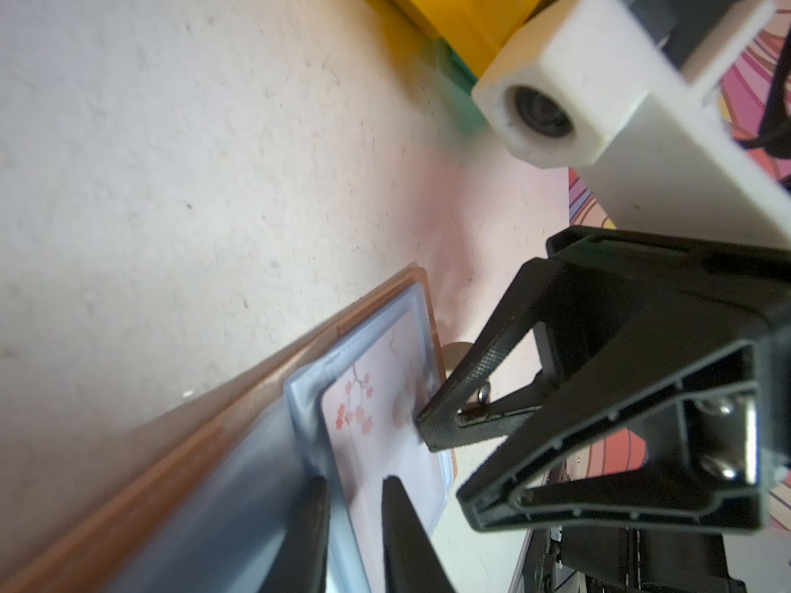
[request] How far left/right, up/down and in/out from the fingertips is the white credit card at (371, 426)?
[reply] right by 6 mm, up by 0 mm and forward by 25 mm
